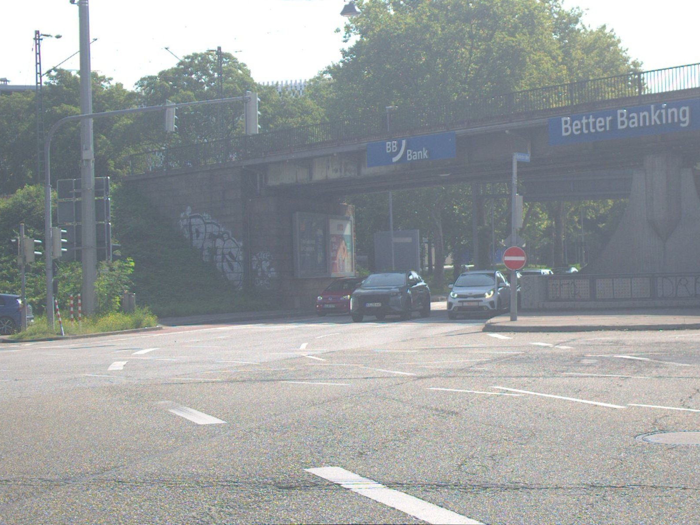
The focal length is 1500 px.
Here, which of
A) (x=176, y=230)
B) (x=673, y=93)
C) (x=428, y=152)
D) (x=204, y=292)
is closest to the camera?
(x=673, y=93)

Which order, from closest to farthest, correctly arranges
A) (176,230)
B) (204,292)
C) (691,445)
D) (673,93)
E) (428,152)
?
(691,445) → (673,93) → (428,152) → (204,292) → (176,230)

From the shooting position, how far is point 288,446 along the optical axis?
37.0ft

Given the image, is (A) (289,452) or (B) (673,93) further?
(B) (673,93)

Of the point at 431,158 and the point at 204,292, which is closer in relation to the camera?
the point at 431,158

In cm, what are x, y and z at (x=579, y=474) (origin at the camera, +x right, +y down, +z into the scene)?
(145, 133, 945)

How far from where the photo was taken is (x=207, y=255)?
6637cm

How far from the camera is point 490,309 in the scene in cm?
4604

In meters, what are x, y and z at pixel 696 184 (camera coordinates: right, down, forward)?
(10.72, -2.39, 46.26)

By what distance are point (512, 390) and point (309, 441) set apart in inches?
199

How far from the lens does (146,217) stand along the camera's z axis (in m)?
68.5

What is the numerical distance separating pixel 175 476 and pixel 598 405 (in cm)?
527

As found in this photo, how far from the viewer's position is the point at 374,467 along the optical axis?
395 inches

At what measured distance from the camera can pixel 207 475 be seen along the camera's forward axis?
32.3ft

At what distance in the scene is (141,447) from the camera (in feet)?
37.3

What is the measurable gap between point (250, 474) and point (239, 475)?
8 cm

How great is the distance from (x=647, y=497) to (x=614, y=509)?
0.47m

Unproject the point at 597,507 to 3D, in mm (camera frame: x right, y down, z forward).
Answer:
(1370, 1350, 8300)

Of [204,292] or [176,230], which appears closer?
[204,292]

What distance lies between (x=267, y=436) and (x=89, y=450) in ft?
4.62

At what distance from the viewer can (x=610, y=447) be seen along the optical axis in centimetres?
1083

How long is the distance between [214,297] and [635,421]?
5124 cm

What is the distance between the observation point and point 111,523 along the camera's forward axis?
826 centimetres
